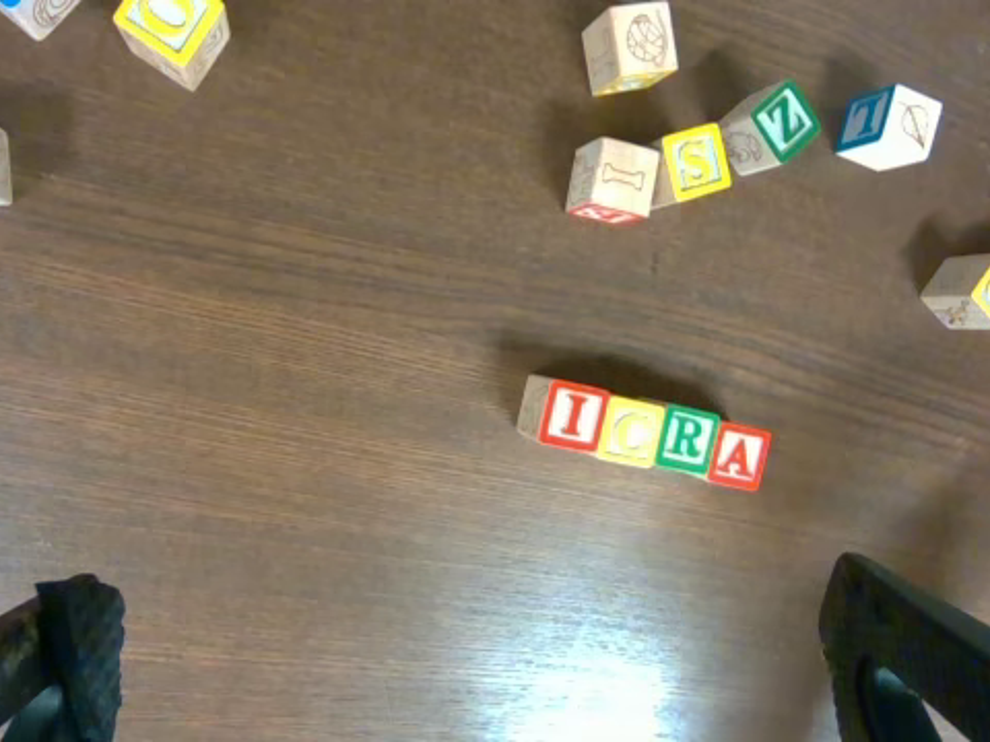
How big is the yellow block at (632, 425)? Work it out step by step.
Real size ≈ 3.1 cm
Opposite edges: (623, 465), (639, 401)
Size in the image = √((639 - 623)² + (465 - 401)²) = 66 px
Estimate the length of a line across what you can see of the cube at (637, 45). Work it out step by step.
Real size ≈ 4.1 cm
Opposite edges: (584, 54), (674, 39)
Size in the image = √((674 - 584)² + (54 - 39)²) = 91 px
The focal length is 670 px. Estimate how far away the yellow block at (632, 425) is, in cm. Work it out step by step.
Distance = focal length × real size / size in the image = 670 × 3.1 / 66 = 31.5 cm
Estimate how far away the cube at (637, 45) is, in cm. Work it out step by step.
Distance = focal length × real size / size in the image = 670 × 4.1 / 91 = 30.2 cm
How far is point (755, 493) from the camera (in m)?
0.37
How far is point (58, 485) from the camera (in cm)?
28.5
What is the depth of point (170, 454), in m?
0.29
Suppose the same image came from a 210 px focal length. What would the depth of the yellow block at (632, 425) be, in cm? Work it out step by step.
Distance = focal length × real size / size in the image = 210 × 3.1 / 66 = 9.9 cm
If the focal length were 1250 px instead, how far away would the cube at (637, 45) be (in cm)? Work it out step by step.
Distance = focal length × real size / size in the image = 1250 × 4.1 / 91 = 56.3 cm
